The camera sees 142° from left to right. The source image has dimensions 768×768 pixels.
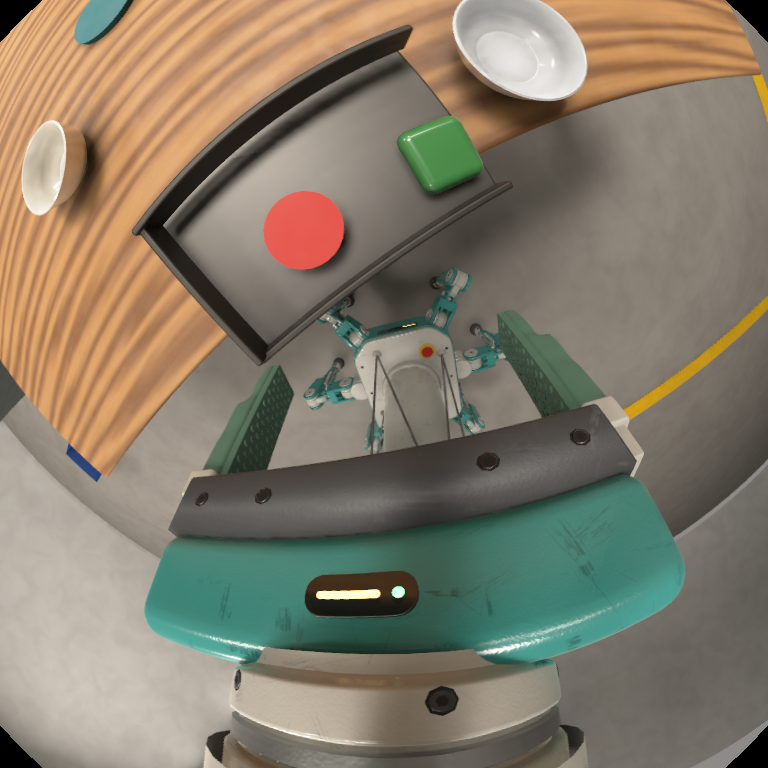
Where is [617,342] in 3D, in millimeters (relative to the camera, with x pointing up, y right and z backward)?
(196, 1102, -1164)

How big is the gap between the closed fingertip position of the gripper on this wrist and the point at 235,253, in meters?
0.138

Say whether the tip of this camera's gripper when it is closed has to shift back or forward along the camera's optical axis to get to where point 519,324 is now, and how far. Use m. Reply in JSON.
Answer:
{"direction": "back", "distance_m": 0.029}

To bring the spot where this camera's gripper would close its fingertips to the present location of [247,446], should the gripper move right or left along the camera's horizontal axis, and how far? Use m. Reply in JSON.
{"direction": "left", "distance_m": 0.055}

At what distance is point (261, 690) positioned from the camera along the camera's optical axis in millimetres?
25

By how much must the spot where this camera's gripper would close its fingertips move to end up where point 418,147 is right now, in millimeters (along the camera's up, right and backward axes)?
(137, 20, -5)

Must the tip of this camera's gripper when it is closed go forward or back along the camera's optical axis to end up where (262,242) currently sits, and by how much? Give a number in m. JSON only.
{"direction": "forward", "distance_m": 0.037}

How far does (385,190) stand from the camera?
184mm

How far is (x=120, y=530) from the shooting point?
2.572 meters

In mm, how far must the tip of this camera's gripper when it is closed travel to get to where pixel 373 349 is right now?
744

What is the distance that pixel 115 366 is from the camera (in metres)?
0.356

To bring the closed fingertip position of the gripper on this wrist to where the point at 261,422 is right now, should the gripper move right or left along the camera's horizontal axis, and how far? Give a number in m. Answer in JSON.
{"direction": "left", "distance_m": 0.055}

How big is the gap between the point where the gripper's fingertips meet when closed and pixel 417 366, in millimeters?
743

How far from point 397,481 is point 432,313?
33.14 inches

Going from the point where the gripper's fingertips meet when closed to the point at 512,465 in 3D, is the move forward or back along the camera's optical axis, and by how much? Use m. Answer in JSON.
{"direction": "back", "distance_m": 0.097}

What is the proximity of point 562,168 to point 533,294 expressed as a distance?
1.660ft

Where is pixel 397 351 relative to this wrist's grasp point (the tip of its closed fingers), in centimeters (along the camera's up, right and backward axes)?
(8.0, 3.7, -74.2)

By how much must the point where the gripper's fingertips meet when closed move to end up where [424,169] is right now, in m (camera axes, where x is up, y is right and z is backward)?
(0.124, 0.024, -0.013)

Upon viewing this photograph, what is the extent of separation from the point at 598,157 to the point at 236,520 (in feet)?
4.471

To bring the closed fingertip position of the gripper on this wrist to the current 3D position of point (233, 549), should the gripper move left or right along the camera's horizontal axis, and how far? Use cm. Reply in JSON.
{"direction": "left", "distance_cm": 3.4}
